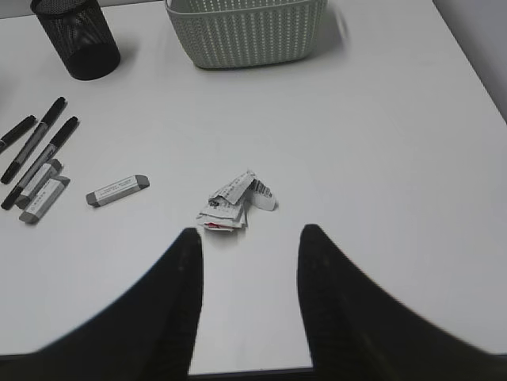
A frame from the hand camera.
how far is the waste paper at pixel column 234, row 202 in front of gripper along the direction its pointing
Approximately 21.3cm.

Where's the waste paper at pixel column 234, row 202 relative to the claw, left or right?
I'd say left.

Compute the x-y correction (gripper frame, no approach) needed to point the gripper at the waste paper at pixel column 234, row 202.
Shift 1.2cm to the left and 9.6cm down.

